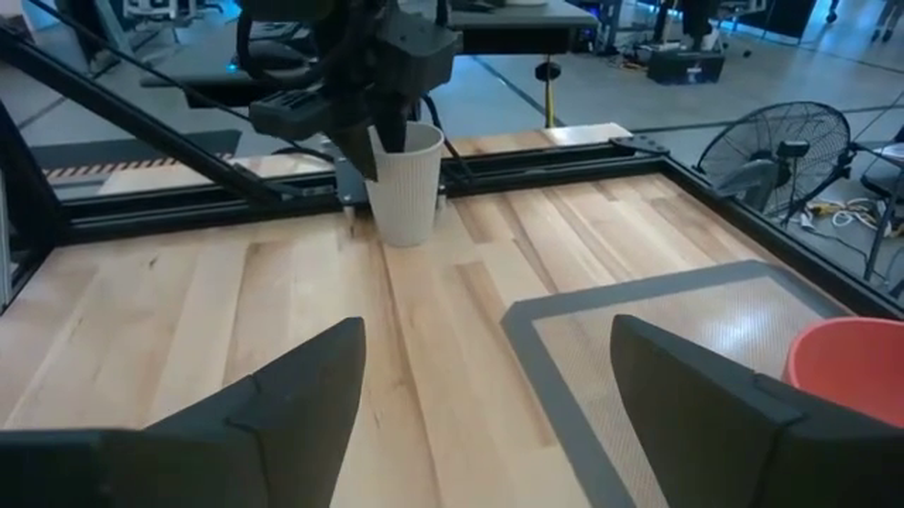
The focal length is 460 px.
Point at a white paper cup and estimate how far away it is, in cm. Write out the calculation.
Pixel: (406, 184)
Edges: (398, 246), (407, 125)
Size in the image = √((407 - 398)² + (246 - 125)²) = 121 px
Physical size ≈ 12.1 cm
Depth = focal length · physical size / size in the image = 460 · 12.1 / 121 = 46.0 cm
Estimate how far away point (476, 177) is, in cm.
56.6
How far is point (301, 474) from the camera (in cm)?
7.0
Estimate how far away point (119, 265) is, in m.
0.45
